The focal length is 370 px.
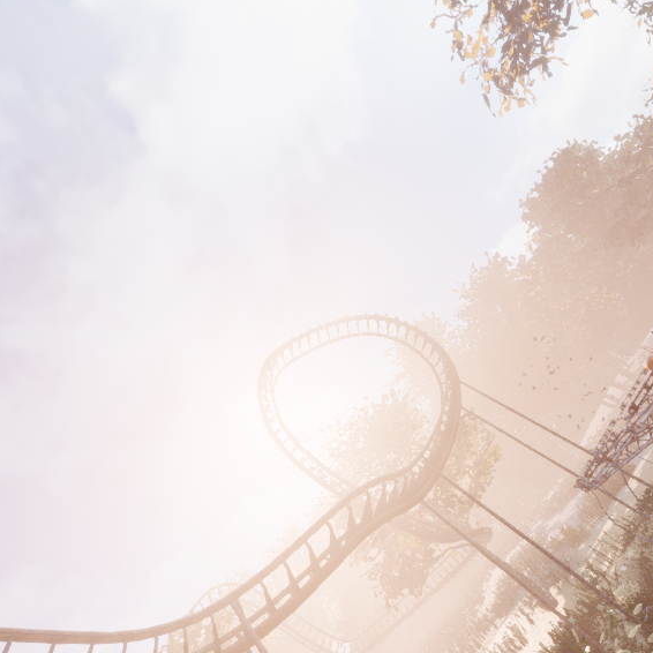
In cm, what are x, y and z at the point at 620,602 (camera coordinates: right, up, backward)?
(1262, -1190, -1530)

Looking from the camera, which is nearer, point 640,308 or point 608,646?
point 608,646

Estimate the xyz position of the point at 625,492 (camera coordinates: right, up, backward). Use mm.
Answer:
(22940, -12734, -27583)

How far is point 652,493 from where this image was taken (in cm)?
1789

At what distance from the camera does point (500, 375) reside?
212 ft

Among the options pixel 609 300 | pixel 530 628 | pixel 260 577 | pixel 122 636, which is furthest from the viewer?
pixel 609 300

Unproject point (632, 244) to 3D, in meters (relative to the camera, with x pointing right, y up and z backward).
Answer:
(43.29, 11.51, -52.15)

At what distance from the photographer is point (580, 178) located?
57.0 metres

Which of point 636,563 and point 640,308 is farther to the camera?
point 640,308

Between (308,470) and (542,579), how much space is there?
70.0 feet

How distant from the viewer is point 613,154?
59810mm

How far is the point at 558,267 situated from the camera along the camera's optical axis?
6657cm

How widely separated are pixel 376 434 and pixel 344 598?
3916 centimetres

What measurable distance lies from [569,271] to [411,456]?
56.5 m

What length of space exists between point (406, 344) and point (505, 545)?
43567mm

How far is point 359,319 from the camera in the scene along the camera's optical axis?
30358 mm

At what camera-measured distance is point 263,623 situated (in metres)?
10.8

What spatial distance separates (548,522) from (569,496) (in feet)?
13.3

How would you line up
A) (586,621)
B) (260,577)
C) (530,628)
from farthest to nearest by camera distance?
(530,628) > (586,621) > (260,577)

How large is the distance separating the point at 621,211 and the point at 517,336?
23.5 metres

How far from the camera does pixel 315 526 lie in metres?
12.3

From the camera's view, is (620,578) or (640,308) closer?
(620,578)

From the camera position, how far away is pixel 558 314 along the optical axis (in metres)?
68.5
